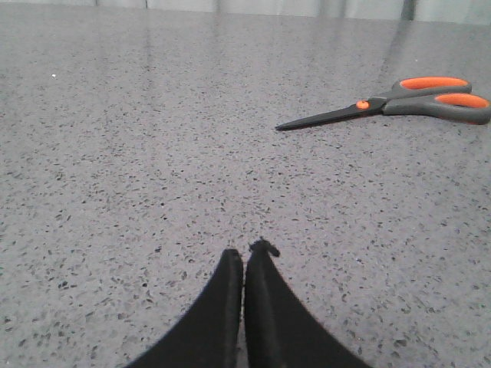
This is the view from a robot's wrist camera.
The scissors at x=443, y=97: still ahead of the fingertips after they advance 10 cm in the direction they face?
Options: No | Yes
Yes
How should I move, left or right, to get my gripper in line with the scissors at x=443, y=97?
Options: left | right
right
